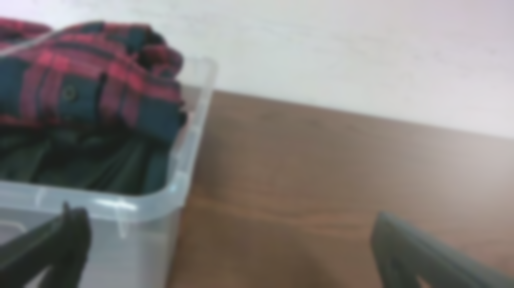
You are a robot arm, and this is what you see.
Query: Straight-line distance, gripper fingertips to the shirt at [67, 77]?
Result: about 0.167 m
